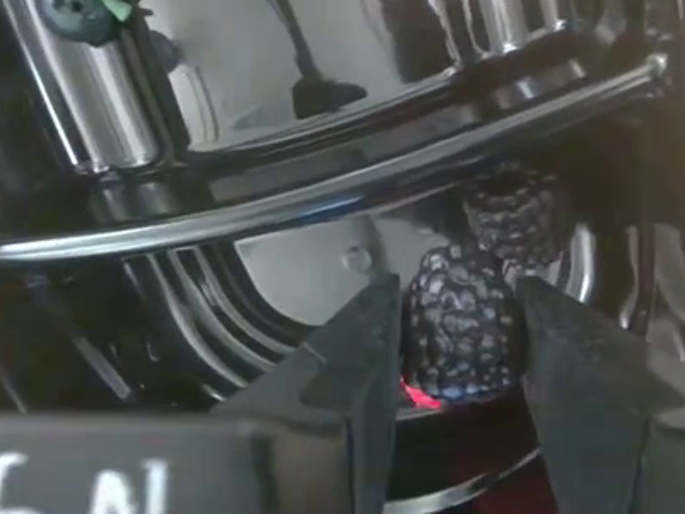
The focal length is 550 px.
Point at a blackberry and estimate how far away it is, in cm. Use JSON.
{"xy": [460, 330], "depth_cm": 9.8}
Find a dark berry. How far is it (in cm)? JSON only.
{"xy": [77, 17], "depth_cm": 13.4}
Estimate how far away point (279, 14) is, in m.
0.130
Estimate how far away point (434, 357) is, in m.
0.098
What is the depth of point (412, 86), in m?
0.130
